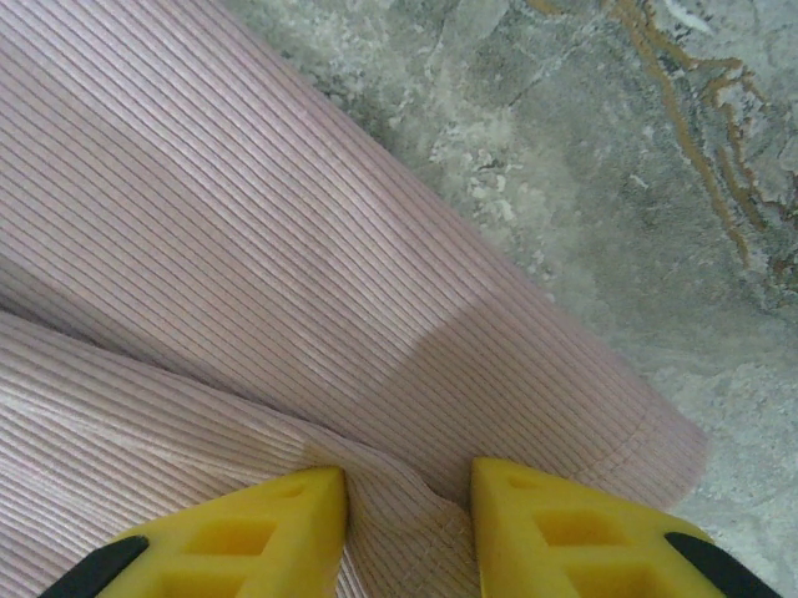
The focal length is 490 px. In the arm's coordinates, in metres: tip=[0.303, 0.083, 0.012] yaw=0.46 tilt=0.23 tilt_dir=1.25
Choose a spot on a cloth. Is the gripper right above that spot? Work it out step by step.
Cloth: at (242, 302)
Spot straight below the gripper: (406, 483)
Error right in the picture: about -0.027 m
Error up in the picture: about 0.039 m
Picture right, in the arm's axes = (cos(yaw), sin(yaw)) = (cos(0.46), sin(0.46)) = (0.896, 0.444)
Picture up, in the arm's axes = (-sin(yaw), cos(yaw)) = (-0.444, 0.896)
Move = error right * picture right + error up * picture up = -0.027 * (0.896, 0.444) + 0.039 * (-0.444, 0.896) = (-0.042, 0.023) m
New position = tip + move = (0.303, 0.083) + (-0.042, 0.023) = (0.261, 0.106) m
Length of the move = sqrt((-0.042)^2 + 0.023^2) = 0.048 m
Lined up (within 0.02 m)? 0.048 >= 0.02, so no
